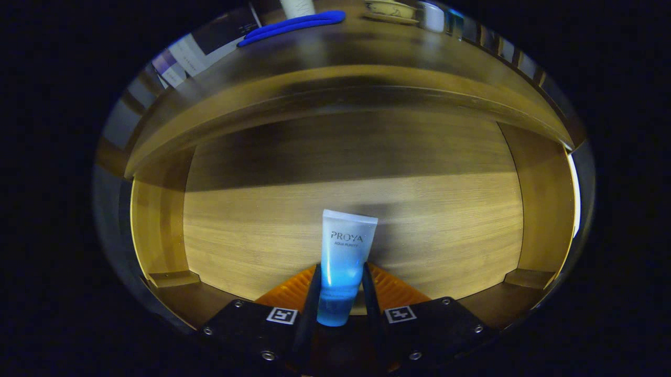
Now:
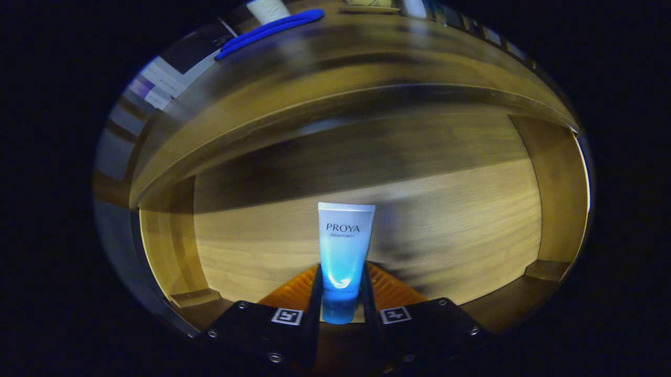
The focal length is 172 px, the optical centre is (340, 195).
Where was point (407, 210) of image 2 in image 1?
[394, 205]
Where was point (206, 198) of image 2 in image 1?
[201, 177]
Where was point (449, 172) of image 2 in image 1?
[437, 175]
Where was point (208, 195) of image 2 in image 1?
[203, 174]
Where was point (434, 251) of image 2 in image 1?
[416, 246]
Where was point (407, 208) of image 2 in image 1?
[395, 203]
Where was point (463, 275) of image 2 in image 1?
[442, 273]
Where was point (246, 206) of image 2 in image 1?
[241, 187]
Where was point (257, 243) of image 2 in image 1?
[246, 225]
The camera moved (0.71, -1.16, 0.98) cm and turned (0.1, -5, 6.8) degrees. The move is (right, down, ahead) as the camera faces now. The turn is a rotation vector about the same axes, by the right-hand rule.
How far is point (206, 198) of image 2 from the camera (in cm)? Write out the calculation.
Same point in image 1: (201, 177)
Lens distortion: too large to triangulate
Depth by eye ≈ 19.5 cm
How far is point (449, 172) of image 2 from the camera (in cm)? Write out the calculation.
Same point in image 1: (437, 175)
Lens distortion: too large to triangulate
Depth by eye ≈ 14.1 cm
